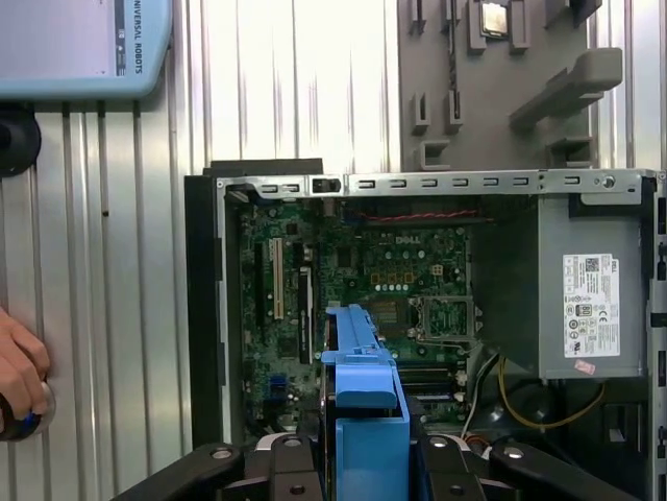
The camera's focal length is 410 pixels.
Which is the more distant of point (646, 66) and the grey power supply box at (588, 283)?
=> Point (646, 66)
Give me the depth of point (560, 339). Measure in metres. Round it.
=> 0.31m
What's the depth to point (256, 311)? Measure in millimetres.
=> 445mm
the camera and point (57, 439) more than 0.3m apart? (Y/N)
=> Y
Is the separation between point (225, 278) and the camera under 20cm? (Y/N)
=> N
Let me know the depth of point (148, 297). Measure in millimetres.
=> 468mm
